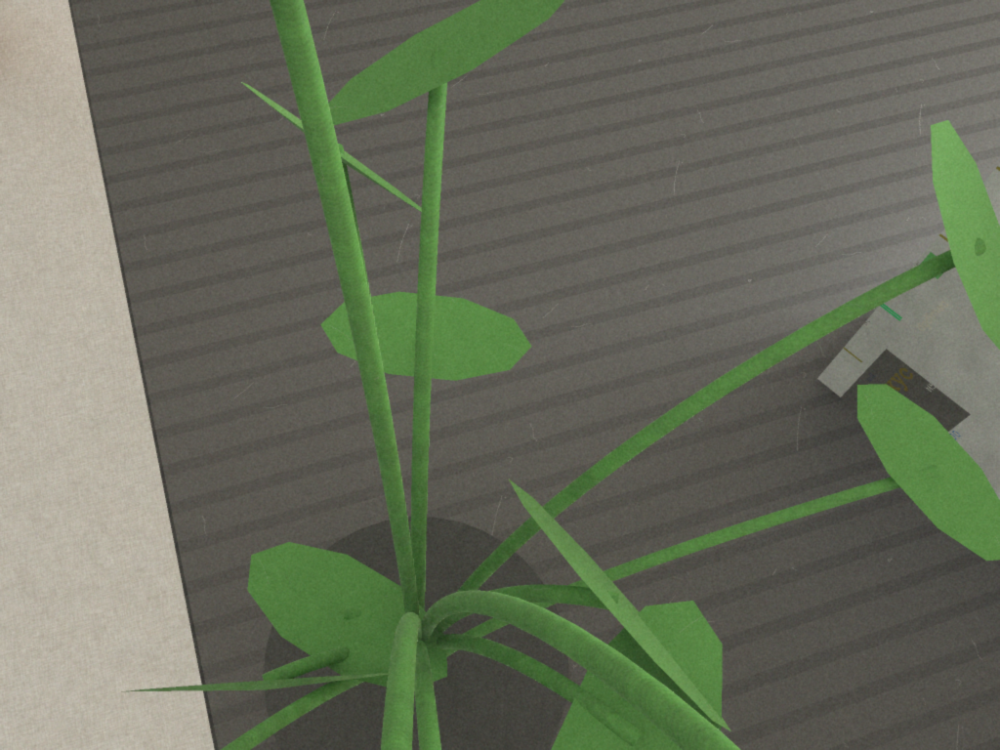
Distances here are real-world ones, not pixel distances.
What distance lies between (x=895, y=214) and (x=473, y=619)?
0.36m

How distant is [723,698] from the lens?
43.6 cm

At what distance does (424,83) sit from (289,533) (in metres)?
0.29

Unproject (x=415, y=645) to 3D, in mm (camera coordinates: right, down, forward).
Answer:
(-14, 43, 155)

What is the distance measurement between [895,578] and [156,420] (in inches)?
14.43

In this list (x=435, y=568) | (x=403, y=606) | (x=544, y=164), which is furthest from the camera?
(x=544, y=164)

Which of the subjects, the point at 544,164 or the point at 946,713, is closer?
the point at 946,713

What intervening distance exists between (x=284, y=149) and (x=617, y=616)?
421mm

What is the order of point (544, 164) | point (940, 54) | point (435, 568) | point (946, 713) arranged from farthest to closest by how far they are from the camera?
point (940, 54) > point (544, 164) > point (946, 713) > point (435, 568)

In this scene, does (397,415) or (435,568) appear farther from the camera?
(397,415)

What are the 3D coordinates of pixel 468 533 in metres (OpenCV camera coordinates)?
(-0.012, 0.059, 0.362)

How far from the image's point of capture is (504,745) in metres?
0.33

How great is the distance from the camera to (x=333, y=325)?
323 mm

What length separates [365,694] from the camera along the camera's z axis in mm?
335

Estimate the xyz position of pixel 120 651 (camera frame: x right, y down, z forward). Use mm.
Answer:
(-431, 314, 1099)

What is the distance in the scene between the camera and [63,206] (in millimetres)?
1348

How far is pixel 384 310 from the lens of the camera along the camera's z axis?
0.33m

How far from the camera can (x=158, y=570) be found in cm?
114.1

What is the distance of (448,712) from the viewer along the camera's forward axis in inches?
13.15

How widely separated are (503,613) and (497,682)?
0.21m

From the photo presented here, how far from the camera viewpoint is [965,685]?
1.462 feet

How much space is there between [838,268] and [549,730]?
0.33m

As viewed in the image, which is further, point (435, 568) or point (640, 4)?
point (640, 4)
